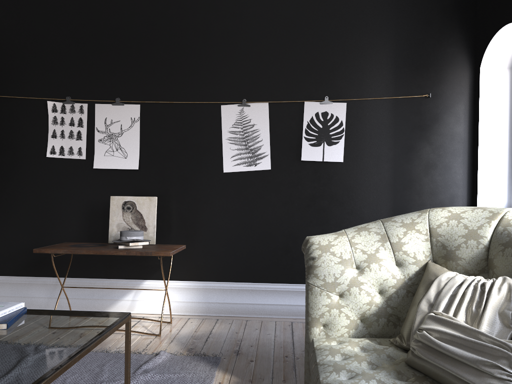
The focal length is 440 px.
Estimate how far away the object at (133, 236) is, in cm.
382.7
